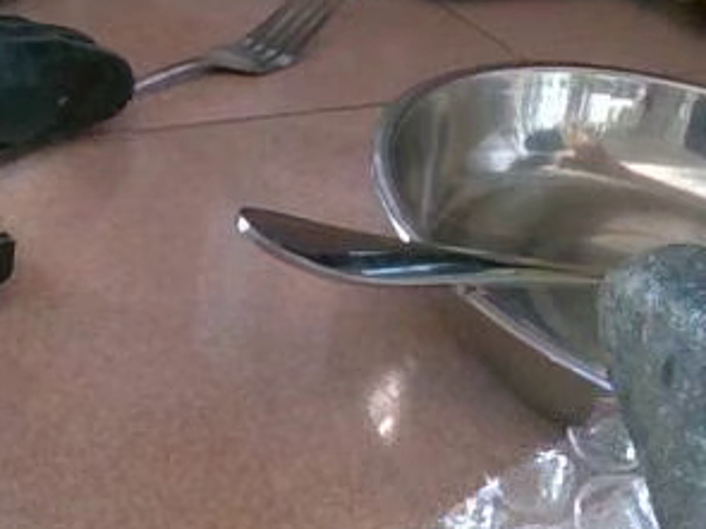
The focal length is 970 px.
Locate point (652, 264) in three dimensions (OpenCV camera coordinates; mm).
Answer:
(28, 0, 93)

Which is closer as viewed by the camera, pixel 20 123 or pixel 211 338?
pixel 211 338

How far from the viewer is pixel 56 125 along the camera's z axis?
0.263 metres

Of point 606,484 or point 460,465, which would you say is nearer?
point 606,484

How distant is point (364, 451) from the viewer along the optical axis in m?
0.193

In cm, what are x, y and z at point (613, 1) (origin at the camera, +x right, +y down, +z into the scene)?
(11.9, -12.2, 45.1)

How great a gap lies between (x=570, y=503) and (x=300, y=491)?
6.3 cm

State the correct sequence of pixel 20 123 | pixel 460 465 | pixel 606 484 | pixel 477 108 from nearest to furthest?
pixel 606 484
pixel 460 465
pixel 20 123
pixel 477 108

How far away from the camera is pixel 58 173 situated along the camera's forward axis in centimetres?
25.9

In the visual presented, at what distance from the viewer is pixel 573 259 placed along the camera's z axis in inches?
10.36

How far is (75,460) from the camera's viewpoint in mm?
177

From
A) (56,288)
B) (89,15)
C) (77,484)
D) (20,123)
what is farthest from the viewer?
(89,15)

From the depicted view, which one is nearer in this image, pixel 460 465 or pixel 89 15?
pixel 460 465

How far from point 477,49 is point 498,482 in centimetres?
27.4

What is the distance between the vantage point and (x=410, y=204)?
242 mm

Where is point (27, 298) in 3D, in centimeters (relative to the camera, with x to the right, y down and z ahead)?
(-7.5, 0.8, 21.3)

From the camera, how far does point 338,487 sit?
18.4 centimetres

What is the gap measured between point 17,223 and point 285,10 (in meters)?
0.184

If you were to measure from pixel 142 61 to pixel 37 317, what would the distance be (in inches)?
5.74

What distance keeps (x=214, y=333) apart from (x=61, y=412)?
0.042m

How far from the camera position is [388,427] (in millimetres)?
200

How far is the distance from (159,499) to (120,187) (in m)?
0.110

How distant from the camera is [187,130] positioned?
0.957 ft
